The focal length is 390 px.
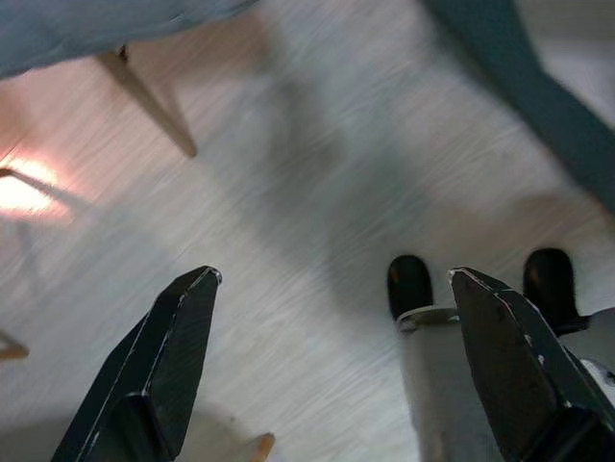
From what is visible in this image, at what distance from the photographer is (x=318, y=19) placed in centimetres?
62.2

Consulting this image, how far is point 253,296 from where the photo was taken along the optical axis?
68.0 cm

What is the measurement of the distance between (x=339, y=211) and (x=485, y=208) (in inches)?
9.21

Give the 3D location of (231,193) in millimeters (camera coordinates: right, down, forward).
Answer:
(-136, -60, 671)

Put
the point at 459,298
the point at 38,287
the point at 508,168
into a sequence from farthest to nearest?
the point at 38,287
the point at 508,168
the point at 459,298

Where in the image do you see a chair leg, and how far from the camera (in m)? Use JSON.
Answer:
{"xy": [150, 97], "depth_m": 0.522}

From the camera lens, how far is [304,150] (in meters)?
0.652

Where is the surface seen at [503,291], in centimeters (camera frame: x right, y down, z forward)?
(4.3, 1.4, 8.8)

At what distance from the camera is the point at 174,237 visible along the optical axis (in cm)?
68.8

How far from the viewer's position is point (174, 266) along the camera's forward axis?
691mm

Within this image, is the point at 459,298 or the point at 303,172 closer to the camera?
the point at 459,298

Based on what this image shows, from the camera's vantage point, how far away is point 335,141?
0.645m

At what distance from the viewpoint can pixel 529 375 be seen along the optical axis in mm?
73

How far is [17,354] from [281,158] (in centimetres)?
62.3

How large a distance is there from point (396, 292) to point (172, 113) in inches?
18.92

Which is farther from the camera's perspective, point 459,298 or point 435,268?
point 435,268

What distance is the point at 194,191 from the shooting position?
0.677m

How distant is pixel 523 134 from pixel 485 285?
614 mm
